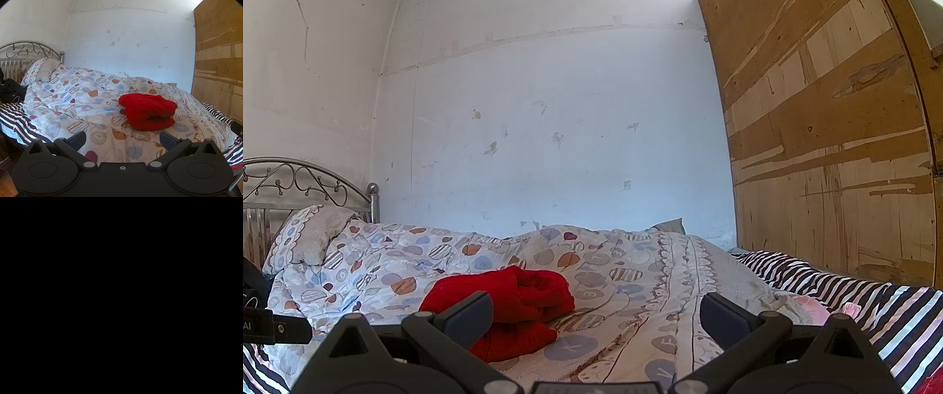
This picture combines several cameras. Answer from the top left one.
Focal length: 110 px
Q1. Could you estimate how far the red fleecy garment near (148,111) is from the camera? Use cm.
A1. 36.2 cm

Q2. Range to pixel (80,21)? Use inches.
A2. 61.5 in

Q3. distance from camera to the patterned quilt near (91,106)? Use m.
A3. 0.525 m

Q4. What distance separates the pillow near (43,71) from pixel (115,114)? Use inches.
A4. 30.8 in

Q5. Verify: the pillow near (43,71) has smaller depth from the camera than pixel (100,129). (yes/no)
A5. No

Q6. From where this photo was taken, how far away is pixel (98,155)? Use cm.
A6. 28.7 cm

